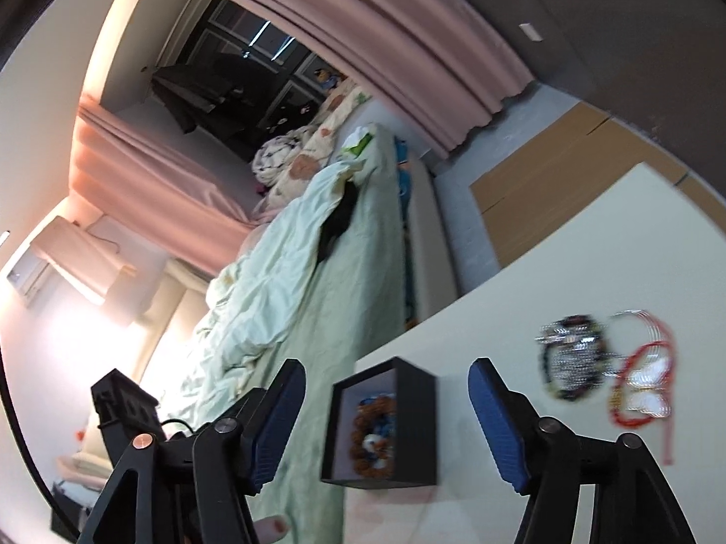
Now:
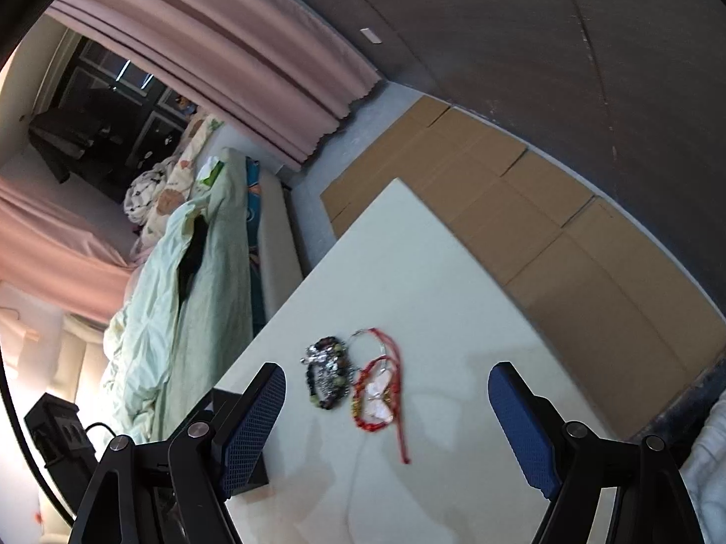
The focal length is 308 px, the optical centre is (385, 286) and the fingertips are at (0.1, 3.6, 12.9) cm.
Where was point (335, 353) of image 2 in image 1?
[590, 334]
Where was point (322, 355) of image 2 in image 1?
[571, 335]
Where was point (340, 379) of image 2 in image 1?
[596, 365]
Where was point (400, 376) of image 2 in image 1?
[674, 367]
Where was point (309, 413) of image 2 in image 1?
[540, 404]
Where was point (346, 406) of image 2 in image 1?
[599, 397]
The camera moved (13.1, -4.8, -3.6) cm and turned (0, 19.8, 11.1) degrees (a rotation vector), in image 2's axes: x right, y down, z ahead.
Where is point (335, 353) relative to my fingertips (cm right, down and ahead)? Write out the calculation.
In image 1: (590, 334)
Lens distortion: too large to triangulate
Depth ~ 27.0 cm
Right of the camera ~ -4.5 cm
Down from the camera ~ 6.0 cm
Offset = (right, down, depth) - fingertips = (-4.5, 6.0, 27.0) - (0.1, 3.6, 12.9) = (-4.6, 2.4, 14.1) cm
Would the fingertips close on that exact spot? no
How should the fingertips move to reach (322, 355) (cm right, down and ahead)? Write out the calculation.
In image 1: (571, 335)
Lens distortion: too large to triangulate
Depth ~ 28.1 cm
Right of the camera ~ -5.9 cm
Down from the camera ~ 6.4 cm
Offset = (right, down, depth) - fingertips = (-5.9, 6.4, 28.1) - (0.1, 3.6, 12.9) = (-6.0, 2.8, 15.2) cm
Would the fingertips close on that exact spot? no
